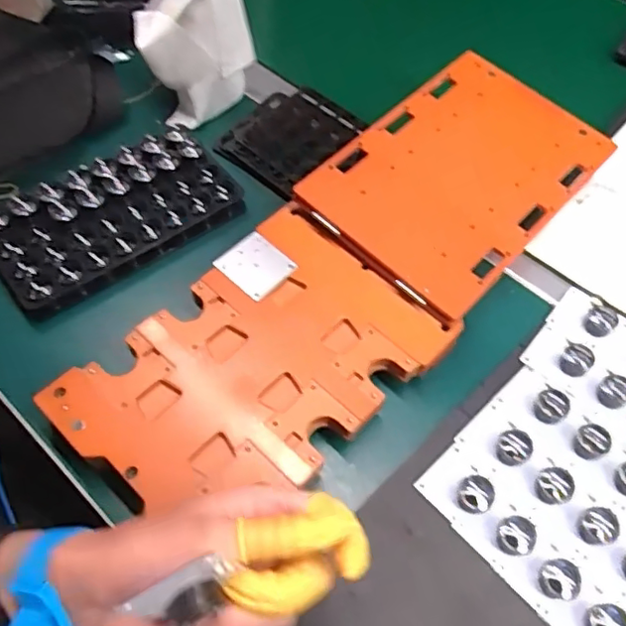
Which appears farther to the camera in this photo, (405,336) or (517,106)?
(517,106)

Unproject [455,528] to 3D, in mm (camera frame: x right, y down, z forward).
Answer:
(92, 139, 384)

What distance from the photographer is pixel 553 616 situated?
0.356m

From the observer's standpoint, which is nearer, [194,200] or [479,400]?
[479,400]

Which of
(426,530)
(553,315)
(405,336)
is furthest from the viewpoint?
(553,315)

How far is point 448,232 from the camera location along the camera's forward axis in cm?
45.2

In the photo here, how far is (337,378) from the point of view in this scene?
406 millimetres

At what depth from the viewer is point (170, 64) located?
1.678ft

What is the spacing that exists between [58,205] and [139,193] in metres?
0.063

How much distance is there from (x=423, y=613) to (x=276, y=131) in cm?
40.8

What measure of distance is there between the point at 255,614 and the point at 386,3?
99.0 centimetres

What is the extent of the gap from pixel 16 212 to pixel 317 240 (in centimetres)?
23.7

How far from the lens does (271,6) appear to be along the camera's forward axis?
3.220 ft

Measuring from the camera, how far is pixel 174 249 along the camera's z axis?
489mm

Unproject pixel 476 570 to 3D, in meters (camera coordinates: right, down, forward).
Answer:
(0.103, 0.162, 0.374)

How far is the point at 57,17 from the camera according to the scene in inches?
23.69

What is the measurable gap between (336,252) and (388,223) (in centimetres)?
4.5

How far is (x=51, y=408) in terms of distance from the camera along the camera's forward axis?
0.386 m

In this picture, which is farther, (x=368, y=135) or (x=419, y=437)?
(x=368, y=135)

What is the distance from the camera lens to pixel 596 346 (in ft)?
1.480

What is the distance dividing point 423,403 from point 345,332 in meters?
0.076

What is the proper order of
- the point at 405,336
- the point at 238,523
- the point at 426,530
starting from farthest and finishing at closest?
the point at 405,336, the point at 426,530, the point at 238,523

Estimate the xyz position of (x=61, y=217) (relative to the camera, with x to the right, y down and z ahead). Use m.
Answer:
(-0.197, -0.074, 0.465)
